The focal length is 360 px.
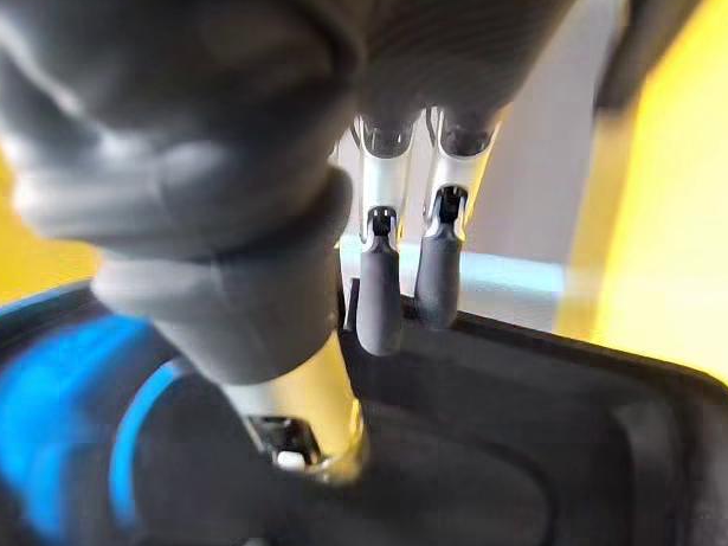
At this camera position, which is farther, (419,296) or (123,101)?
(419,296)

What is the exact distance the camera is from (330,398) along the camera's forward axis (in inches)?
4.30

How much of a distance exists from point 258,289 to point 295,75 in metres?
0.036

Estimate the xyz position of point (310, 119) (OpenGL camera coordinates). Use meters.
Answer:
(-0.008, 0.023, -0.054)

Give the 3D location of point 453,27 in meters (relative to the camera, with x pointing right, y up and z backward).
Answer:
(0.015, 0.042, -0.063)

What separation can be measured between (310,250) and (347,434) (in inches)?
3.16

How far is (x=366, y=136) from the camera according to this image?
0.124 metres

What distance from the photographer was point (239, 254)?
0.062 metres

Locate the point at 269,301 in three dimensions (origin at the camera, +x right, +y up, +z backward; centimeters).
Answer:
(-1.9, -0.6, -7.0)

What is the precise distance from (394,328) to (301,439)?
0.173ft

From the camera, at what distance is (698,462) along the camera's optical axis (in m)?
0.168

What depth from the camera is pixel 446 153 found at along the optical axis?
0.413 feet

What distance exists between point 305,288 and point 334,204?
0.059ft

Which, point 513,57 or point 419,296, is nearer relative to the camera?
point 513,57

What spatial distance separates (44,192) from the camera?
1.95 inches

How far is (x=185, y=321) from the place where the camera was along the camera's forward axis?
0.224 feet

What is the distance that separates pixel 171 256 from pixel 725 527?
23.5 cm

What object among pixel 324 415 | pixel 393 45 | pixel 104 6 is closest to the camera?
pixel 104 6

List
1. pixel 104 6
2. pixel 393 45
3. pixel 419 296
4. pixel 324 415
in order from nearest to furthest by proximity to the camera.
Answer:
pixel 104 6
pixel 393 45
pixel 324 415
pixel 419 296

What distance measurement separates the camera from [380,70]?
0.069m

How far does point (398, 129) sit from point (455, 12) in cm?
5.6

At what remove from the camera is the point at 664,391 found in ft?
0.653

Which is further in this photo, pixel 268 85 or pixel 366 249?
pixel 366 249
